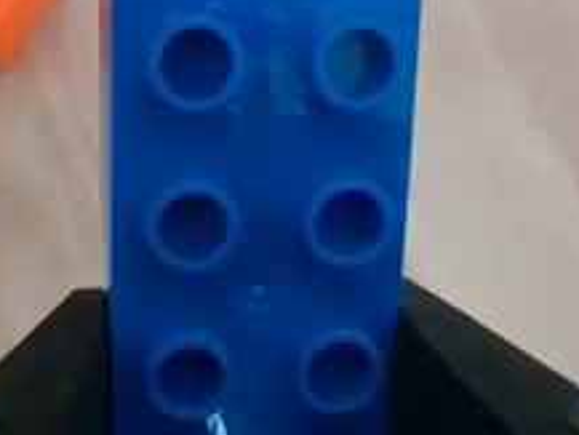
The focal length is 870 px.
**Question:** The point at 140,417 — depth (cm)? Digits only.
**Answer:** 8.9

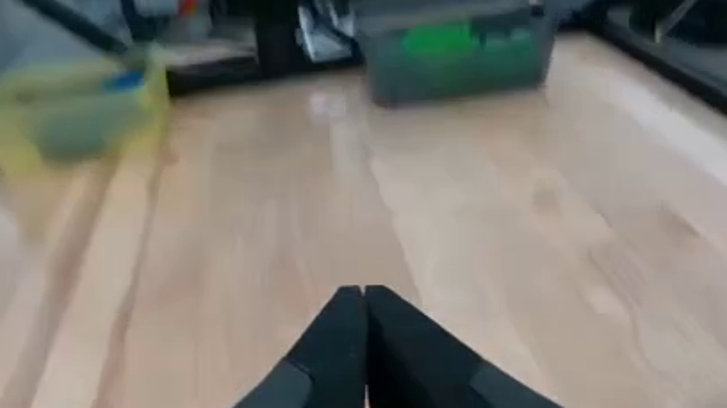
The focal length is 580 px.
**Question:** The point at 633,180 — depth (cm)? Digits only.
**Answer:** 44.2

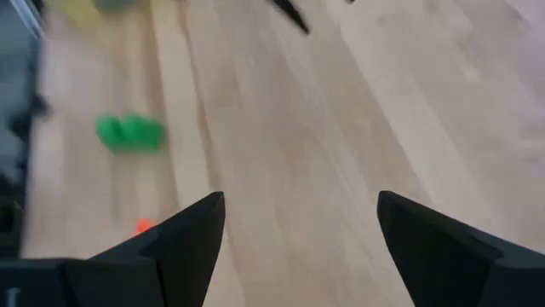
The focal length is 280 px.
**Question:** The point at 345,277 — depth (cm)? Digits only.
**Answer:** 23.3

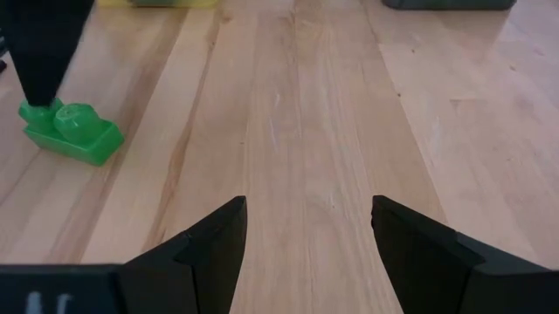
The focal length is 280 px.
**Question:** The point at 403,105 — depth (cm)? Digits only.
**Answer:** 25.3

